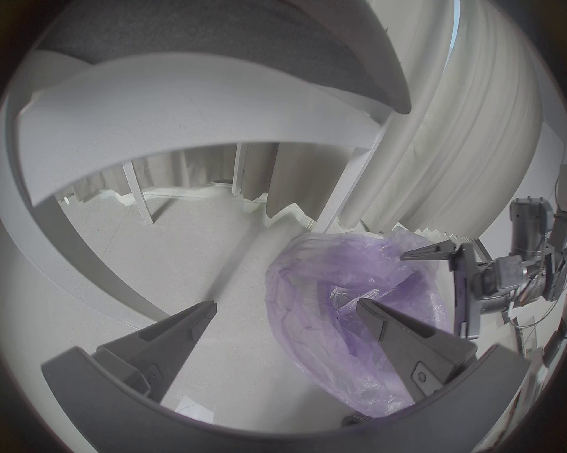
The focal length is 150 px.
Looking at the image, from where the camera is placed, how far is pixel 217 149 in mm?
466

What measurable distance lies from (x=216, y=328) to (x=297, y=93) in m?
0.391

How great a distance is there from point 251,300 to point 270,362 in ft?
0.481

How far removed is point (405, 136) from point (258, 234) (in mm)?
537

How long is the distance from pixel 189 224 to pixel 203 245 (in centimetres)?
10.0

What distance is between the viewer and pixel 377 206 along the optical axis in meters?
0.555

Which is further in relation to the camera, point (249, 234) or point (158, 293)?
point (249, 234)

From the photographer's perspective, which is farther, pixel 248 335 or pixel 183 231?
pixel 183 231

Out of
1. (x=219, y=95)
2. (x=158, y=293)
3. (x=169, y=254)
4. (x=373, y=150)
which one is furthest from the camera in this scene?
(x=169, y=254)

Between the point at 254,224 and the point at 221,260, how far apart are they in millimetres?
170

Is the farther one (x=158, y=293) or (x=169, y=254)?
(x=169, y=254)

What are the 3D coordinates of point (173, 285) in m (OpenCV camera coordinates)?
(-0.267, 0.140, 0.308)

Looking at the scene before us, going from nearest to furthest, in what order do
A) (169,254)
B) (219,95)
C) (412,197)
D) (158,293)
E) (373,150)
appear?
(219,95) < (373,150) < (158,293) < (169,254) < (412,197)

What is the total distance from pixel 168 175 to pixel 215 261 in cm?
36.1

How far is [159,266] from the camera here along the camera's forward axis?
1.066ft

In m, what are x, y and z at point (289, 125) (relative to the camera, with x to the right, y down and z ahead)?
(0.004, -0.065, 0.086)

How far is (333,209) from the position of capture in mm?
281

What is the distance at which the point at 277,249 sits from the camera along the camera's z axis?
469mm

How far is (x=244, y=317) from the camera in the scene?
12.16 inches

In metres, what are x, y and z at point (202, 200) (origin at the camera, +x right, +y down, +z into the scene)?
(-0.299, -0.100, 0.520)

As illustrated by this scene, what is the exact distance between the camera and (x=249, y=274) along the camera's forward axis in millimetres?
385

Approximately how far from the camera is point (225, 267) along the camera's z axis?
1.248 feet

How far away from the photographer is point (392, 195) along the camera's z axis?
0.490m
